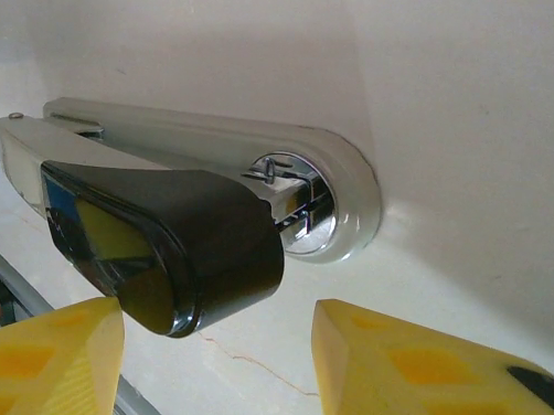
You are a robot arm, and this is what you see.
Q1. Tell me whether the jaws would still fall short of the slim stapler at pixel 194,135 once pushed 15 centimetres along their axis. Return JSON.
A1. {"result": false}

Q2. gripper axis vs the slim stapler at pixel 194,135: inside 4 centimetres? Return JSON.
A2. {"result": true}

